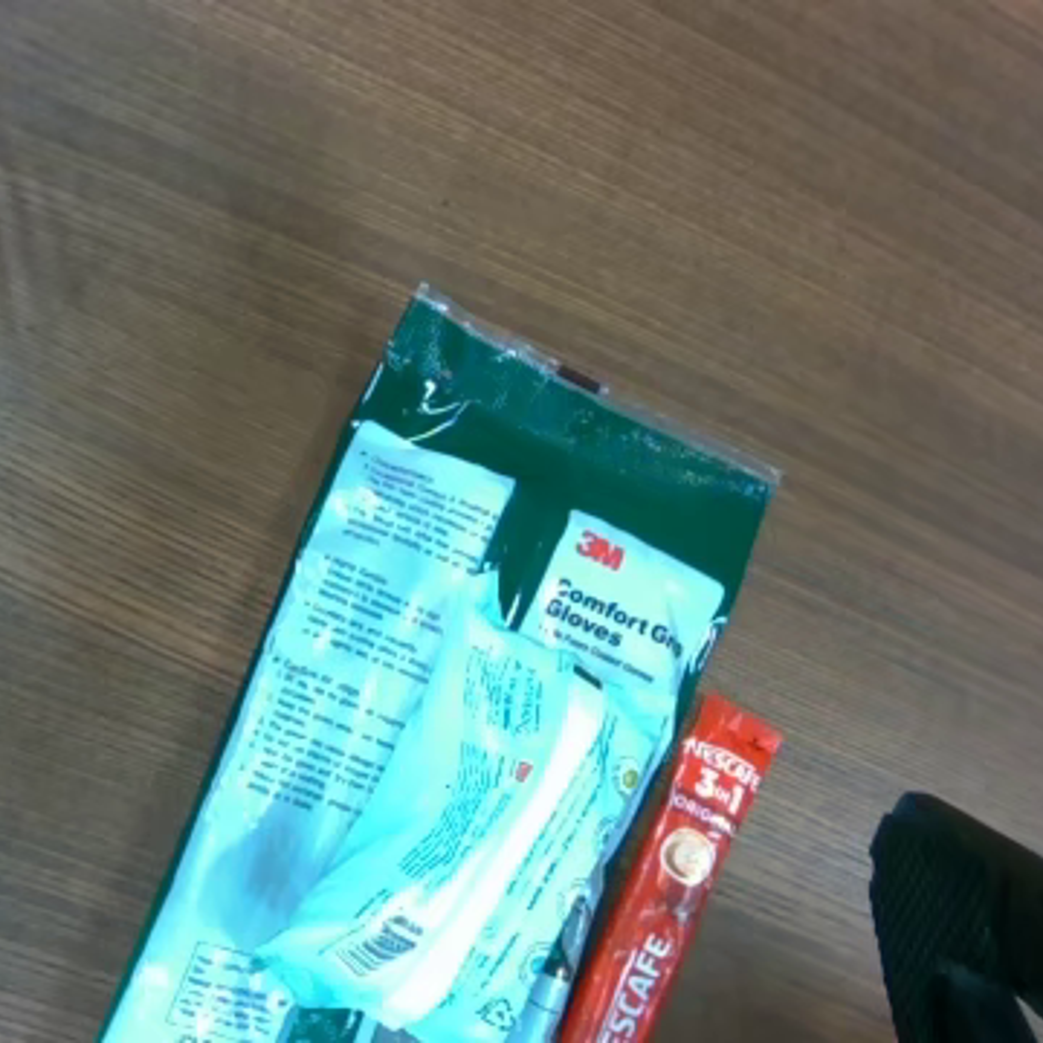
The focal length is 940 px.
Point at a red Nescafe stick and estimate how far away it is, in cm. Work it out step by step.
Pixel: (734, 743)
Opposite edges: (636, 867), (705, 898)
Span in pixels = sqrt((705 - 636)^2 + (898 - 867)^2) = 76 px
Real span: about 2.5 cm
Depth = focal length * real span / span in pixels = 940 * 2.5 / 76 = 30.9 cm
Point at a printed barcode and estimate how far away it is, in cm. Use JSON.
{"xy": [392, 943], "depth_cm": 24.0}
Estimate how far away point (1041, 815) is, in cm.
33.5
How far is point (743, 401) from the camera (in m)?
0.332
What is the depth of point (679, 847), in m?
0.293
